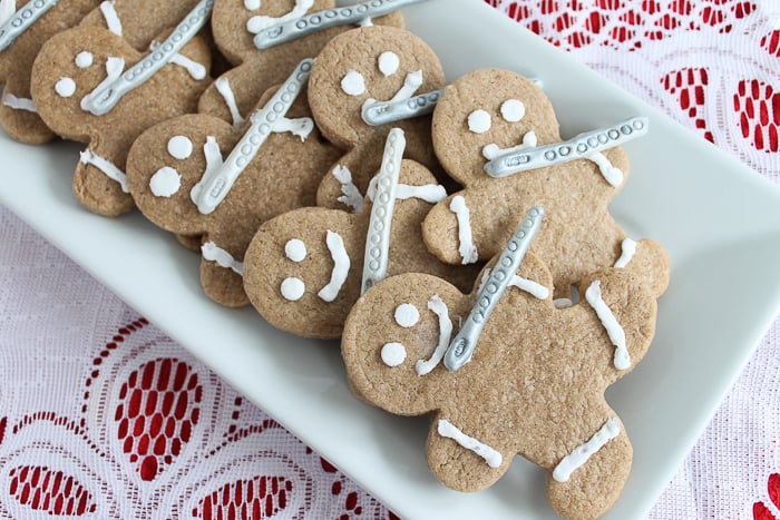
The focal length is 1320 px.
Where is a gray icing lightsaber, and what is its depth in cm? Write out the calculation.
Location: (567, 148)
Endpoints: (486, 172), (647, 125)
Span in the image = √((647 - 486)² + (172 - 125)²) = 168 px
Actual span ≈ 4.8 cm
Depth = focal length · actual span / span in the image = 1320 · 4.8 / 168 = 37.7 cm
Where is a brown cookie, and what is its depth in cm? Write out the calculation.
Location: (508, 198)
Endpoints: (437, 107), (657, 294)
Span in the image = √((657 - 437)² + (294 - 107)²) = 289 px
Actual span ≈ 8.3 cm
Depth = focal length · actual span / span in the image = 1320 · 8.3 / 289 = 37.9 cm
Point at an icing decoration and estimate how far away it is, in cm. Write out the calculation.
Location: (382, 212)
Endpoints: (363, 293), (397, 128)
Span in the image = √((397 - 363)² + (293 - 128)²) = 168 px
Actual span ≈ 4.7 cm
Depth = focal length · actual span / span in the image = 1320 · 4.7 / 168 = 36.9 cm
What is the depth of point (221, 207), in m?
0.387
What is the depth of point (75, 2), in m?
0.420
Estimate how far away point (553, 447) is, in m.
0.363
